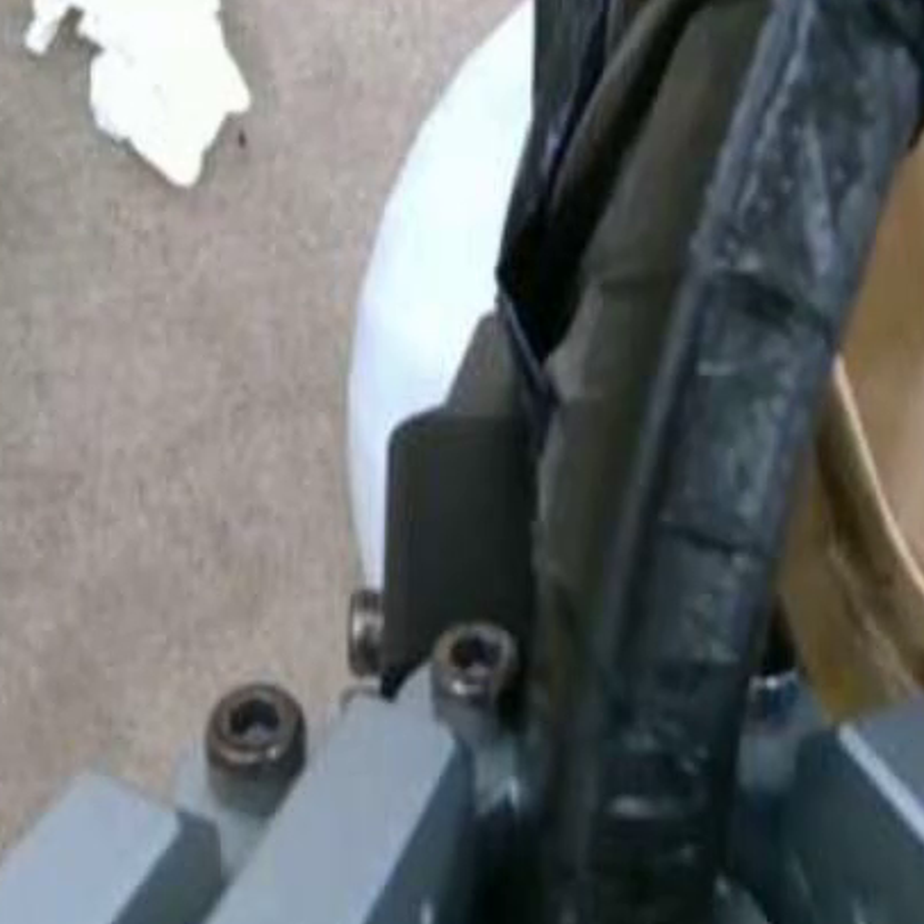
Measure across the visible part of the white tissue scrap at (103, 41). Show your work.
True size: about 9.7 cm
Edges: (30, 27), (237, 68)
Size in the image = sqrt((237 - 30)^2 + (68 - 27)^2) = 211 px
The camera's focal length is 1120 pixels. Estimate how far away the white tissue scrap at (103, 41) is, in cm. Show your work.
Depth = focal length * true size / size in the image = 1120 * 9.7 / 211 = 51.5 cm
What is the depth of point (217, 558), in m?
0.516
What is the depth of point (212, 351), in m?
0.537
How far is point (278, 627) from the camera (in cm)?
52.4
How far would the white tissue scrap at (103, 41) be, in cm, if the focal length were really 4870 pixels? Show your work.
Depth = focal length * true size / size in the image = 4870 * 9.7 / 211 = 223.9 cm
